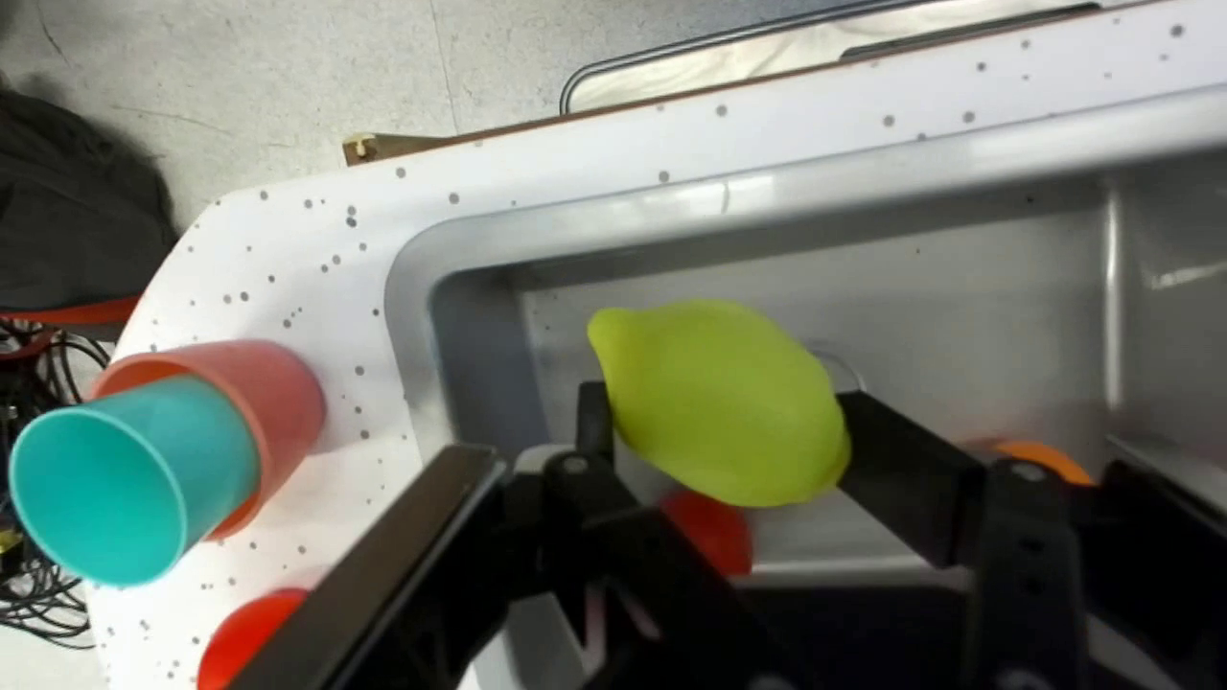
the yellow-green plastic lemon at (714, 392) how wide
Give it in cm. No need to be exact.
~5 cm
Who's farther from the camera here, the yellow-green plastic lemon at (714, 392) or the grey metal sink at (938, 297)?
the grey metal sink
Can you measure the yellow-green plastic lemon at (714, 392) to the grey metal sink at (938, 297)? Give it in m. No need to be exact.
~0.14 m
